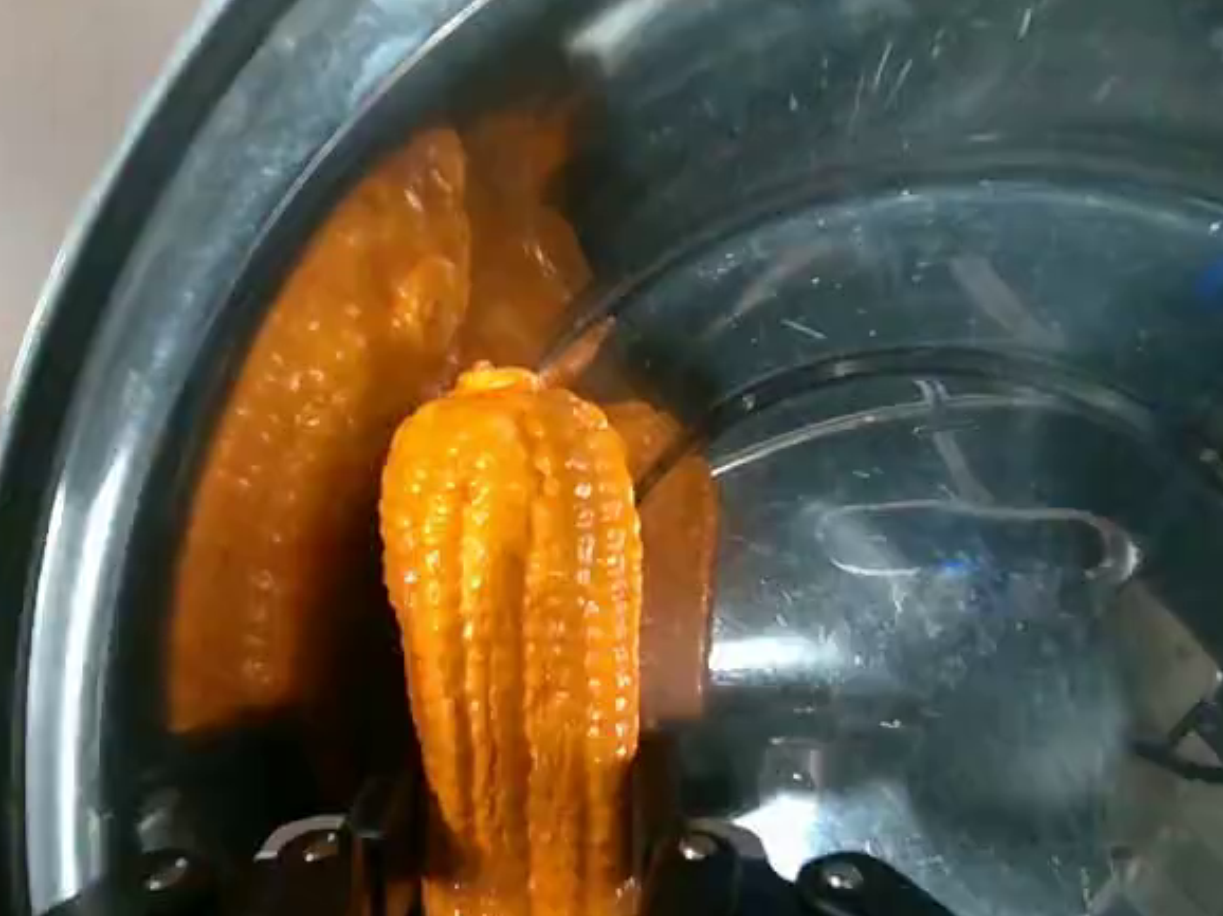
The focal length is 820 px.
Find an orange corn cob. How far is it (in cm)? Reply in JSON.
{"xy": [510, 525], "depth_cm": 12.4}
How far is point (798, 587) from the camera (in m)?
0.166
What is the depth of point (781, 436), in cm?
16.8
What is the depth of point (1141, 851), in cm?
15.8
